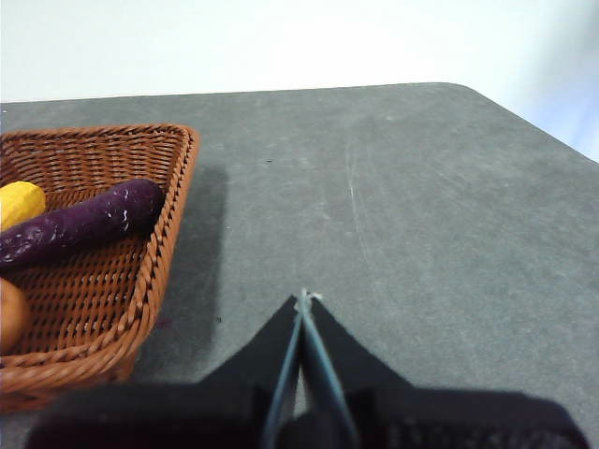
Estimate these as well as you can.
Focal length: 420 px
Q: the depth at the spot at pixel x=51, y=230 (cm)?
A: I'd say 27.3 cm.
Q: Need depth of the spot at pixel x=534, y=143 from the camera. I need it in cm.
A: About 53.4 cm.
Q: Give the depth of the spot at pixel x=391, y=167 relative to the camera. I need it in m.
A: Roughly 0.474 m.
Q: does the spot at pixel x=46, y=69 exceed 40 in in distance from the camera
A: no
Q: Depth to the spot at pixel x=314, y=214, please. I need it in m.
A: Looks like 0.393 m.
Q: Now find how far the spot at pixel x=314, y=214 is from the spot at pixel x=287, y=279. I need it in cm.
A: About 9.2 cm, straight-line.
